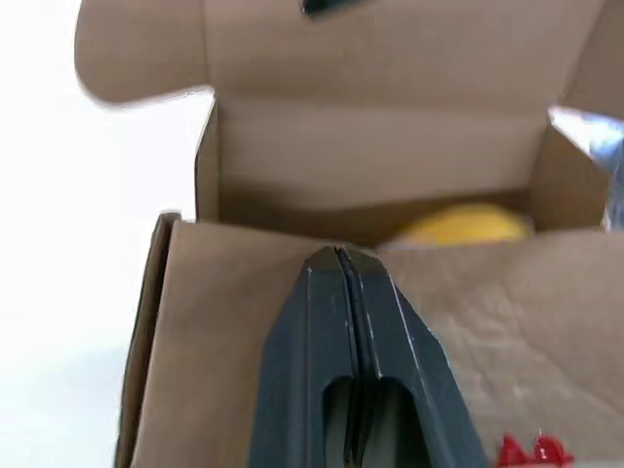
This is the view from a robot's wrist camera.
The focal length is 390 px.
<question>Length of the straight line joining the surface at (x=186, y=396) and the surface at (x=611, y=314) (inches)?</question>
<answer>4.6 inches.</answer>
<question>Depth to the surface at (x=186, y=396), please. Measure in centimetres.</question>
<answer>7.8 centimetres.</answer>
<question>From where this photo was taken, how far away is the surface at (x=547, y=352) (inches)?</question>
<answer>4.0 inches.</answer>
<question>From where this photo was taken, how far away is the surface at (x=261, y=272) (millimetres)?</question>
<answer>96 millimetres.</answer>
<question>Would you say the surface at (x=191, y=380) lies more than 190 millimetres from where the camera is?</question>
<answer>No.</answer>
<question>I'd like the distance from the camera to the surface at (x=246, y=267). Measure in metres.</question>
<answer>0.096 metres.</answer>
